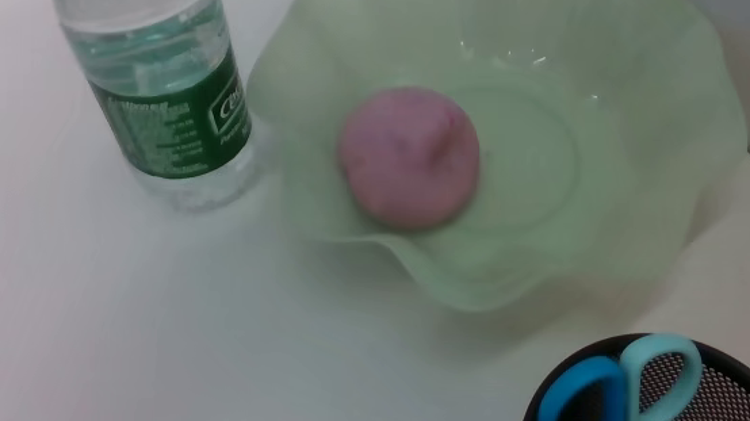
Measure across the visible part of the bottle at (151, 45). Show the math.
True size ≈ 5.7 cm
Edges: (82, 69), (225, 21)
Size in pixels = √((225 − 82)² + (69 − 21)²) = 151 px
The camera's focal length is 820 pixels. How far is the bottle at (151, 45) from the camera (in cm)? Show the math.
Distance = focal length × true size ÷ size in pixels = 820 × 5.7 ÷ 151 = 31.0 cm
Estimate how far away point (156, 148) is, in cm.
34.5
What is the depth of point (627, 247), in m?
0.344
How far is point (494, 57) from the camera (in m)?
0.439
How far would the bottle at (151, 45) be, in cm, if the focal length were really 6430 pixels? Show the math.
Distance = focal length × true size ÷ size in pixels = 6430 × 5.7 ÷ 151 = 242.7 cm
